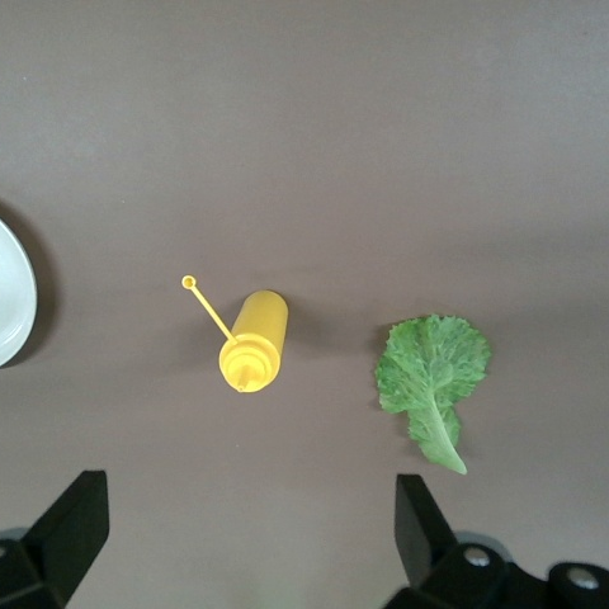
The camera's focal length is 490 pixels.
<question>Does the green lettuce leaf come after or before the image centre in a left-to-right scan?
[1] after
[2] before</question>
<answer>1</answer>
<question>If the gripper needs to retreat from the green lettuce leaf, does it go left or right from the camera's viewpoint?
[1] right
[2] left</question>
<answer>2</answer>
